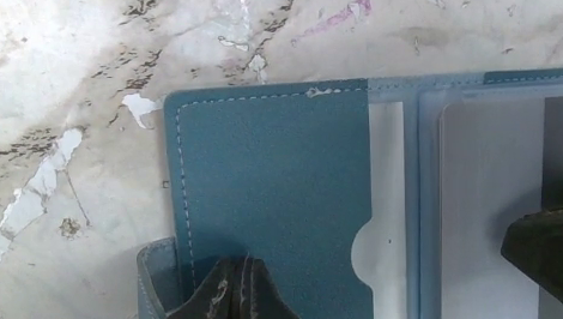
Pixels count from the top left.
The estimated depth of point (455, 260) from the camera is 6.3 in.
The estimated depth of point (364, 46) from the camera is 6.2 in.
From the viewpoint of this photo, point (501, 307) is 6.6 in away.
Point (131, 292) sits 5.8 in from the camera.
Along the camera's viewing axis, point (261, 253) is 6.0 in out.
